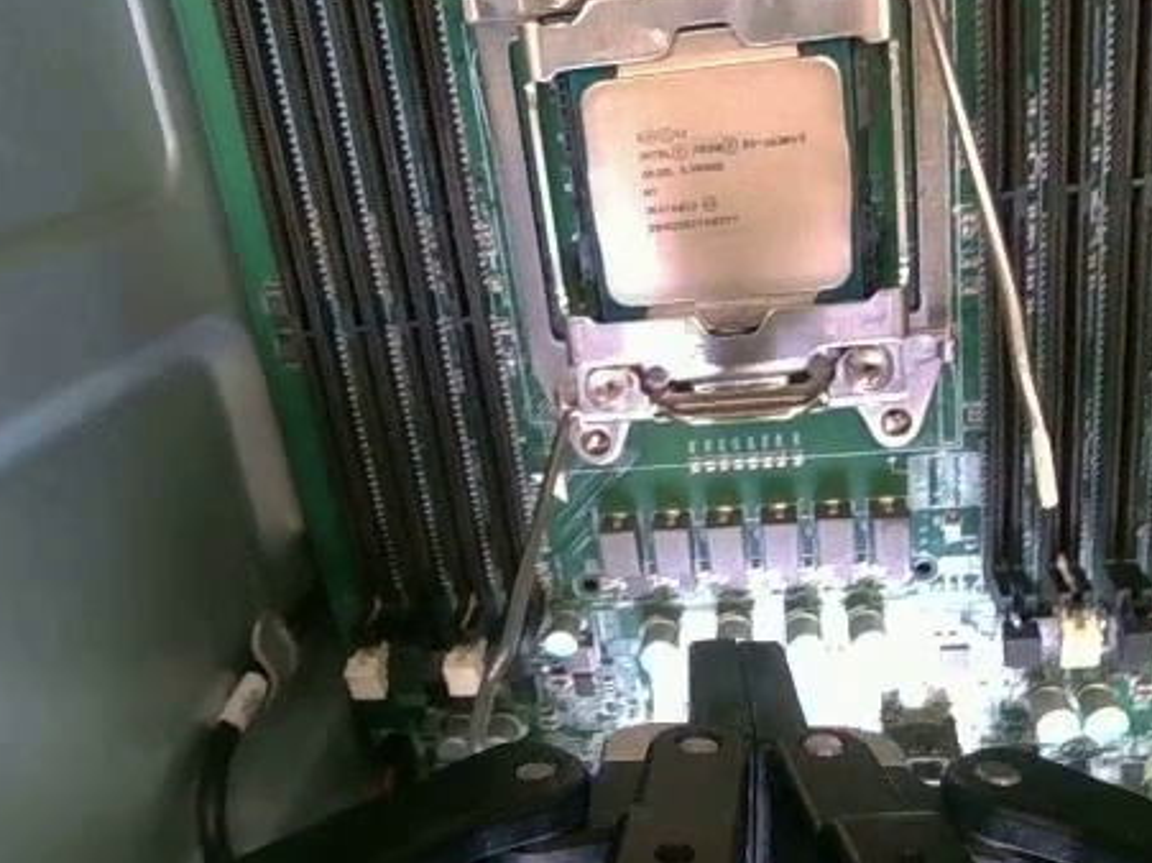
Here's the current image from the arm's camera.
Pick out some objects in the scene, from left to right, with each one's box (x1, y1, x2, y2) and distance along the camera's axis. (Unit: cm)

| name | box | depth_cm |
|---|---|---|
| silver capacitor | [542, 610, 582, 661] | 20.1 |
| silver capacitor | [848, 605, 886, 646] | 19.5 |
| silver capacitor | [1027, 684, 1080, 748] | 19.6 |
| silver capacitor | [1078, 682, 1132, 746] | 19.5 |

